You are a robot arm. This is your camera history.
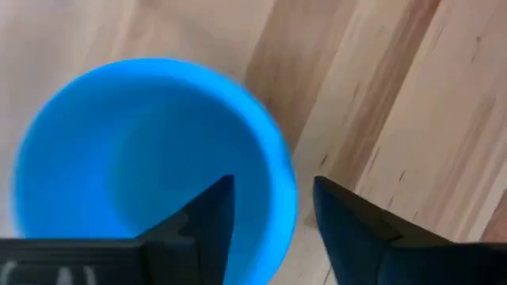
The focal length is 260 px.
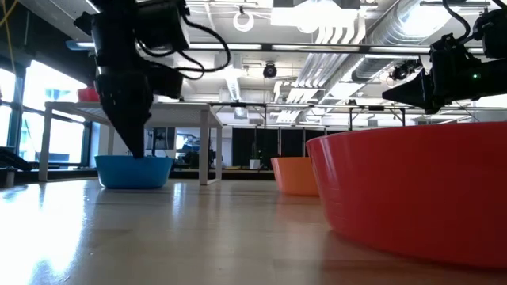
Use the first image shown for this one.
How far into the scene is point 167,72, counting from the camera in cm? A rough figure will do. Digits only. 11
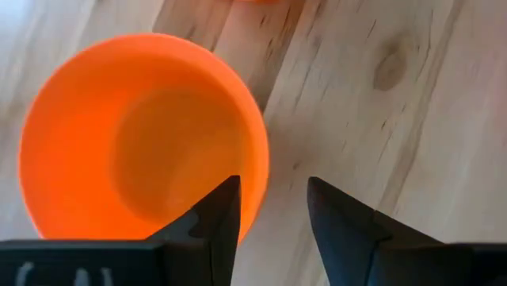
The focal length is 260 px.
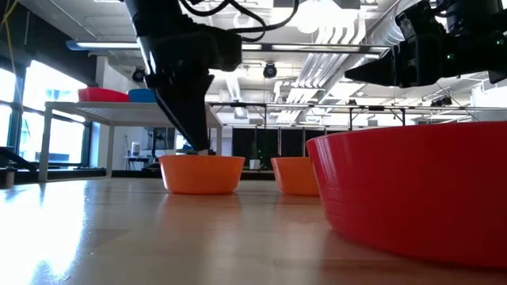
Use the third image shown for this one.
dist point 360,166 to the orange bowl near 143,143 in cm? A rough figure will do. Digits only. 14
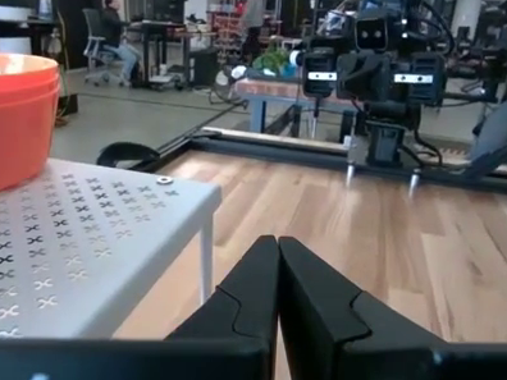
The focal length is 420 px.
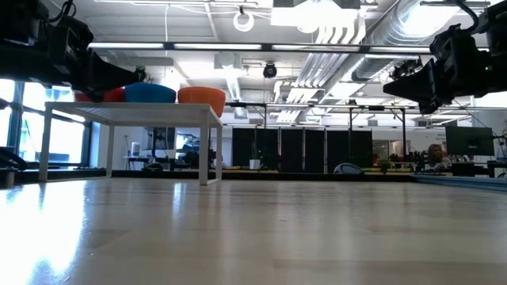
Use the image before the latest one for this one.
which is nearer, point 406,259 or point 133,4 point 406,259
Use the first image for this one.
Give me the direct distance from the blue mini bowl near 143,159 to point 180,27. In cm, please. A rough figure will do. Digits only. 8
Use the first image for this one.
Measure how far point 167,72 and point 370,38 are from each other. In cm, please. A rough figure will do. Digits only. 12
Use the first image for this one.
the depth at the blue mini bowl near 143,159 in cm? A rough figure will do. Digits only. 15
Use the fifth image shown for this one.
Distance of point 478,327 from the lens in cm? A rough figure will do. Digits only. 36
